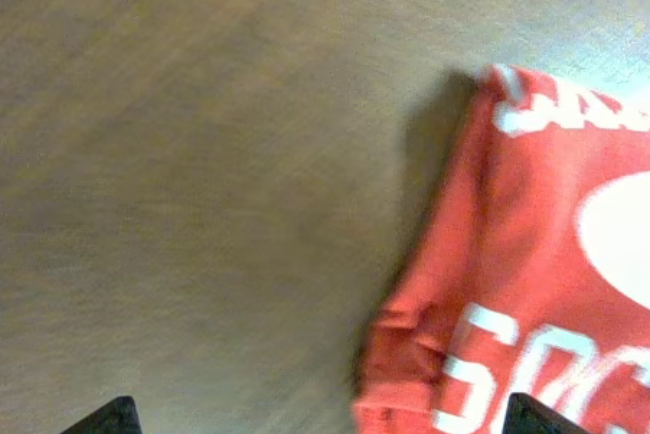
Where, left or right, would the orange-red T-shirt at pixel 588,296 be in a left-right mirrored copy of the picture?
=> left
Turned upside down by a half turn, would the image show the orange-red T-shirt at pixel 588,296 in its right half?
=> no
